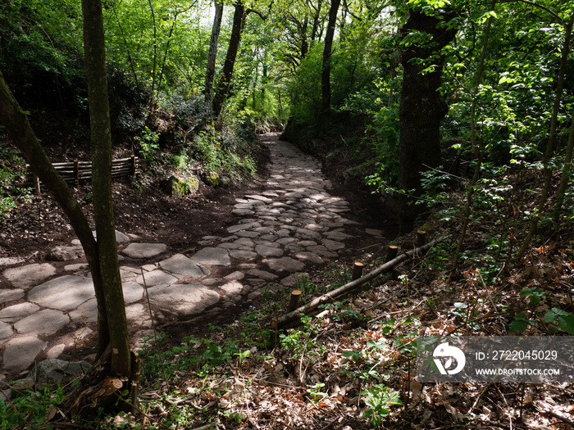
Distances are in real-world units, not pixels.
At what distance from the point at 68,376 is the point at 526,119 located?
4.43m

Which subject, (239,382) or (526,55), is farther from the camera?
(526,55)

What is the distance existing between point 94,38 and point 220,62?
39.9 ft

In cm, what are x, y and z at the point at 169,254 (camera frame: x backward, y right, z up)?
(-462, -171, -57)

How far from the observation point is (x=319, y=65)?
49.4 feet

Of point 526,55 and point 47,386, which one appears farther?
point 526,55

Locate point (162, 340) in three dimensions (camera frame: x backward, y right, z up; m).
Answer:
(-2.82, -1.10, -1.11)

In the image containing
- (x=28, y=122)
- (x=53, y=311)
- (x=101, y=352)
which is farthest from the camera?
(x=53, y=311)

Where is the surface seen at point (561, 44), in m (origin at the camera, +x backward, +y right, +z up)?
(-2.66, 2.29, 1.43)

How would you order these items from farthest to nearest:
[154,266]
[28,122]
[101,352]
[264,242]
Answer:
[264,242], [154,266], [101,352], [28,122]

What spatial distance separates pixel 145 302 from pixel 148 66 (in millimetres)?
6115

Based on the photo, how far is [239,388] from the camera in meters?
2.21

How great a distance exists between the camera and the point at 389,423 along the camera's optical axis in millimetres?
1767

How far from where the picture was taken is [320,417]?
1944 millimetres

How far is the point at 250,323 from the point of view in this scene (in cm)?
309

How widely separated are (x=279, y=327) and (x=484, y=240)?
2.29m

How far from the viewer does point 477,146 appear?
9.29 feet

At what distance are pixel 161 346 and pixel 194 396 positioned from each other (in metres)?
0.77

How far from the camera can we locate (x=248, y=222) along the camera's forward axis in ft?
20.3

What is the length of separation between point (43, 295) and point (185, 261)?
1598 mm

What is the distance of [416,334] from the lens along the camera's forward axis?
2098 mm

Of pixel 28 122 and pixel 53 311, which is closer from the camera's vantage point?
pixel 28 122

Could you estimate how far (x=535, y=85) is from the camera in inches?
118
